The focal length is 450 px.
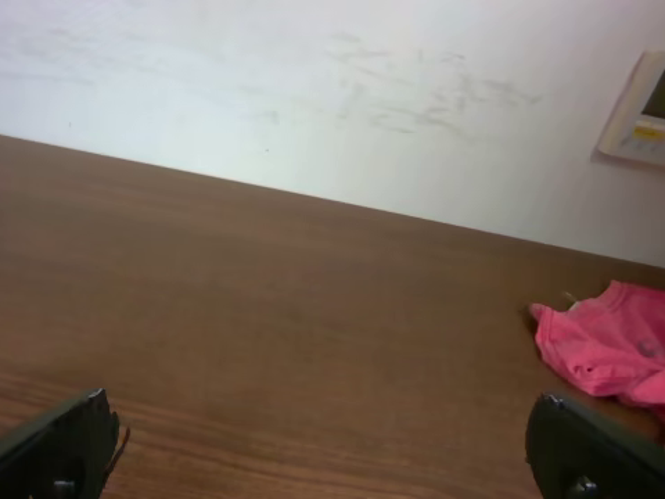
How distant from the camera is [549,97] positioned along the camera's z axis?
0.556 meters

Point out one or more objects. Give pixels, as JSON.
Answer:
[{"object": "crumpled garment", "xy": [651, 347]}]

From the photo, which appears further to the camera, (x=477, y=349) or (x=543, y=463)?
(x=477, y=349)

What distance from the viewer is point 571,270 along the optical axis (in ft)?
1.933

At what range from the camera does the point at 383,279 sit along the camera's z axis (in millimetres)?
474

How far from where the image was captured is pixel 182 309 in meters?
0.368

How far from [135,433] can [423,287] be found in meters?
0.309

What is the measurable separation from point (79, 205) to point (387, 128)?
37.6cm

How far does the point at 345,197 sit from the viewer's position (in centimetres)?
62.9

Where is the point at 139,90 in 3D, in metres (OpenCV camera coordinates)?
(-0.247, -0.203, 0.564)

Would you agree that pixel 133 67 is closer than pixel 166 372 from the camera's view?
No

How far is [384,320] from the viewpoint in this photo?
1.350ft

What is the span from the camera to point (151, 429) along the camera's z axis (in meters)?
0.269

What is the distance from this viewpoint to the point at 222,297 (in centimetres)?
39.4

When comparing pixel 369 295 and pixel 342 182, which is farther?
pixel 342 182

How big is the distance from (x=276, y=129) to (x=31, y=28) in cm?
31.9

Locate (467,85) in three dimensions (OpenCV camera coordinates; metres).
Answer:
(0.164, -0.201, 0.551)

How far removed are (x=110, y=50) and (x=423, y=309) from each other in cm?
48.3
